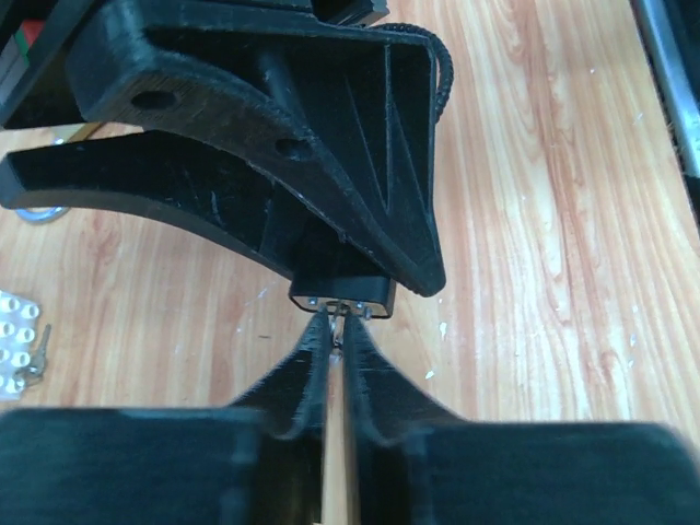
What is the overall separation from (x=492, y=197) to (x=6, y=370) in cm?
31.5

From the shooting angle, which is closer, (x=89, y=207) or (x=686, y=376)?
(x=89, y=207)

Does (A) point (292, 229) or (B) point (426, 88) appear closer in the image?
(B) point (426, 88)

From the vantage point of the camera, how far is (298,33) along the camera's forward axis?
0.321ft

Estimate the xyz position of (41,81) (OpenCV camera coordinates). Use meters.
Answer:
(-0.060, -0.035, 0.090)

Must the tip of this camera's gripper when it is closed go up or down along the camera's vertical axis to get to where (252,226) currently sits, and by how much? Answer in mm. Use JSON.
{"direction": "up", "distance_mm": 31}

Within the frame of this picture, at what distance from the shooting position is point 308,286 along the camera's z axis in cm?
15.4

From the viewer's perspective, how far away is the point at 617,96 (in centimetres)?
29.1

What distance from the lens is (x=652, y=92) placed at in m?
0.288

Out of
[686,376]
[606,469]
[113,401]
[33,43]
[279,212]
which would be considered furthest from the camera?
[113,401]

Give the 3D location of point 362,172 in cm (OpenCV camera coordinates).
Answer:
(0.3, -2.5, 13.0)

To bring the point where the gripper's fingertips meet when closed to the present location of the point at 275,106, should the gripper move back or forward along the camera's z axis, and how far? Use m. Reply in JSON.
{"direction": "back", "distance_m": 0.055}

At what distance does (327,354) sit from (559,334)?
0.598ft

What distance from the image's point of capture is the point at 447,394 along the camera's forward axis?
0.247 metres

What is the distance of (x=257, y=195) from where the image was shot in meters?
0.160

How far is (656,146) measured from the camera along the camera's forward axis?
0.901 feet

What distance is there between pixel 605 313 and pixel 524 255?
0.166ft

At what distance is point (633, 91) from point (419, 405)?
11.62 inches

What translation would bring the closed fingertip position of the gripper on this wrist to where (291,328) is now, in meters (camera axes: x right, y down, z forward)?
(-0.031, 0.020, 0.128)

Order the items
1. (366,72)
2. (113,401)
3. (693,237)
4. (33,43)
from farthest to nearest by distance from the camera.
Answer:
(113,401), (693,237), (366,72), (33,43)

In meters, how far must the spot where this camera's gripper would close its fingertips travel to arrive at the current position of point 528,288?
0.149

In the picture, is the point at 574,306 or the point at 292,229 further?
the point at 574,306

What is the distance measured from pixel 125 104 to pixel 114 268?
267mm

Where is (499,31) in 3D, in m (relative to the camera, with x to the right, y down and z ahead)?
(0.103, -0.160, 0.327)

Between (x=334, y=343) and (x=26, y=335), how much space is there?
0.280m

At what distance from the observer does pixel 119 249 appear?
1.056ft

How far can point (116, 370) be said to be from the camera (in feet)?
0.948
